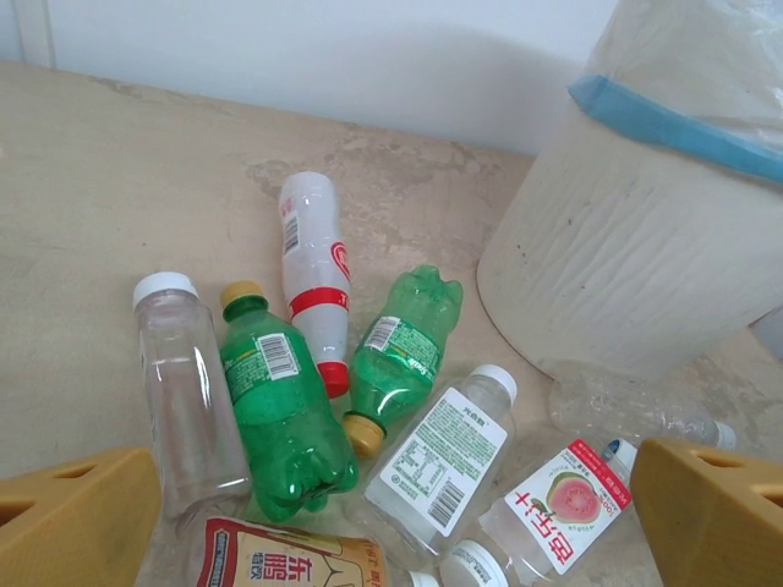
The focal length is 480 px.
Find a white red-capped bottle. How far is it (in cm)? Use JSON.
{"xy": [312, 268], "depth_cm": 37.1}
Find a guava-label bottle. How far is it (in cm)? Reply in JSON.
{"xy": [557, 508], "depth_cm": 30.2}
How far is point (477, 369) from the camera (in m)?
0.38
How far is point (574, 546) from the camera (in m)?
0.29
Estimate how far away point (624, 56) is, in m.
0.32
